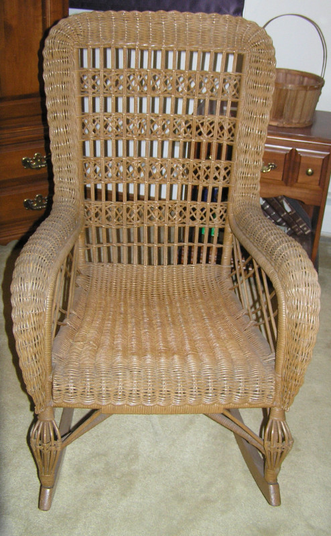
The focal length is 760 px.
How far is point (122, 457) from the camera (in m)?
2.016
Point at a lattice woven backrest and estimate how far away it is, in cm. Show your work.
Pixel: (155, 128)
Opposite edges: (147, 262), (163, 13)
Span in pixels = sqrt((163 - 147)**2 + (262 - 13)**2) = 250 px
Actual span ~ 66.6 cm
Distance = focal length * actual span / span in pixels = 760 * 66.6 / 250 = 202.5 cm
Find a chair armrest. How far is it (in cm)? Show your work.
Pixel: (39, 299)
Opposite edges: (37, 411), (57, 206)
Span in pixels = sqrt((57 - 37)**2 + (411 - 206)**2) = 206 px
Actual span ~ 44.5 cm
Distance = focal length * actual span / span in pixels = 760 * 44.5 / 206 = 164.2 cm
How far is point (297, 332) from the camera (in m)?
1.643
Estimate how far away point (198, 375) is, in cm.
167.9
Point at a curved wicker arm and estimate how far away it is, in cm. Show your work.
Pixel: (288, 293)
Opposite edges: (256, 204), (292, 401)
Span in pixels = sqrt((292 - 256)**2 + (401 - 204)**2) = 200 px
Actual span ~ 44.2 cm
Distance = focal length * actual span / span in pixels = 760 * 44.2 / 200 = 168.0 cm
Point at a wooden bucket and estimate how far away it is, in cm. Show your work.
Pixel: (297, 90)
Opposite edges: (290, 126), (309, 19)
Span in pixels = sqrt((309 - 290)**2 + (126 - 19)**2) = 109 px
Actual span ~ 35.5 cm
Distance = focal length * actual span / span in pixels = 760 * 35.5 / 109 = 247.5 cm
